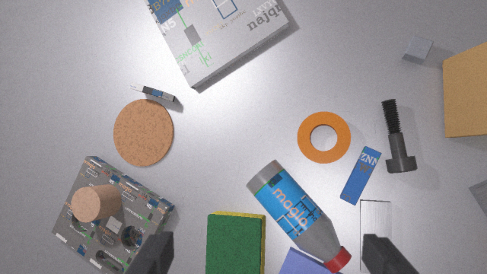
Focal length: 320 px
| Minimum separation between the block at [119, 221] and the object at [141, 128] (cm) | 1.8 centimetres |
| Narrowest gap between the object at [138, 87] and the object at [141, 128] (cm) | 0.6 centimetres |
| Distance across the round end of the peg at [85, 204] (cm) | 4.5 centimetres |
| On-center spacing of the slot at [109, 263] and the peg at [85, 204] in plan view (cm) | 8.6 centimetres |
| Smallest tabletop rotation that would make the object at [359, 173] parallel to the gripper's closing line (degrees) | 64 degrees |
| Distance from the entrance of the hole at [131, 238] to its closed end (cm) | 2.0 centimetres |
